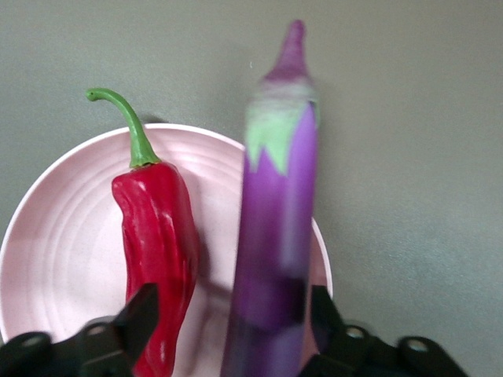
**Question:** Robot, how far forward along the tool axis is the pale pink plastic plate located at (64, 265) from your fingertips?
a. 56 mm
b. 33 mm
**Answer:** b.

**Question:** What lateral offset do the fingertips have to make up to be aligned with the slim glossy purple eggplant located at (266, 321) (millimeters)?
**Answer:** Right 16 mm

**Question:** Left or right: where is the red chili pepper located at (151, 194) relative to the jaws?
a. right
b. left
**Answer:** b.

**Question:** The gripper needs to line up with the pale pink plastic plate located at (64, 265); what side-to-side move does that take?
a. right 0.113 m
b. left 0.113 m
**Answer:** b.

